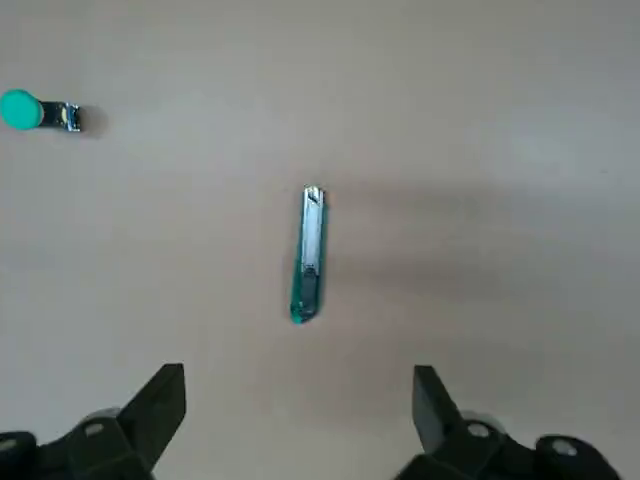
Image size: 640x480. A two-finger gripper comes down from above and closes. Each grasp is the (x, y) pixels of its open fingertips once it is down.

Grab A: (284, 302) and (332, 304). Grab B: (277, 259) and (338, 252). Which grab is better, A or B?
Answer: B

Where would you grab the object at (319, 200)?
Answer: [[287, 255], [330, 258]]

